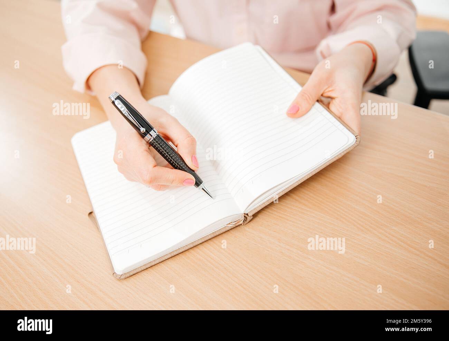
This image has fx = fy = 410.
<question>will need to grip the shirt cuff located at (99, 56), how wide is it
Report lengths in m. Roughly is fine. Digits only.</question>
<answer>0.10</answer>
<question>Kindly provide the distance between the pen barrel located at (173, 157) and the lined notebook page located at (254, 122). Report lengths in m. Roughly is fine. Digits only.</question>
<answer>0.09</answer>
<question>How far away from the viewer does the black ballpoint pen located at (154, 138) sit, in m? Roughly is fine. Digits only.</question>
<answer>0.38</answer>
